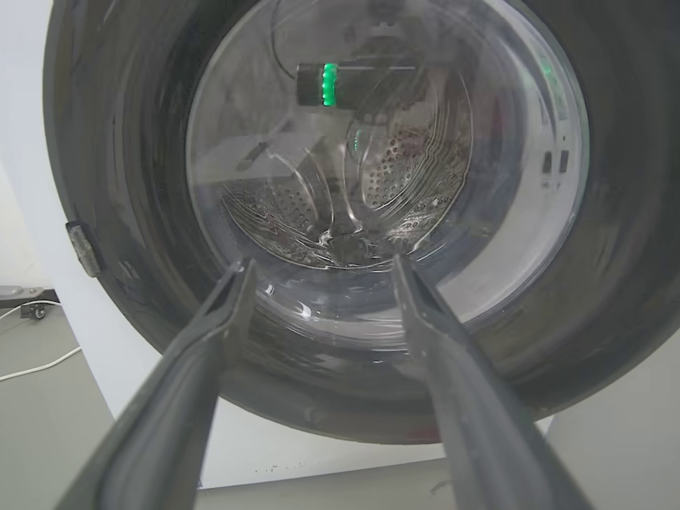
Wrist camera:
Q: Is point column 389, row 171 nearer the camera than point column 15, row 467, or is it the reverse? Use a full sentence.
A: Weighing point column 389, row 171 against point column 15, row 467 for camera distance, the nearer is point column 389, row 171.
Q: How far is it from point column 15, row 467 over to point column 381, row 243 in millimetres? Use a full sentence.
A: Point column 15, row 467 and point column 381, row 243 sit about 740 mm from each other.
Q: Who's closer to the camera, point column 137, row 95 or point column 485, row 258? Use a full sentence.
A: Of point column 137, row 95 and point column 485, row 258, the one in front from the camera's view is point column 137, row 95.
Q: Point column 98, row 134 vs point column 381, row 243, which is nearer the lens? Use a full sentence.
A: When point column 98, row 134 and point column 381, row 243 are compared by distance to the camera, the closer is point column 98, row 134.
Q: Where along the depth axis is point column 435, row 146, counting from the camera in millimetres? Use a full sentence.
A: Point column 435, row 146 appears at a camera distance of 360 mm.
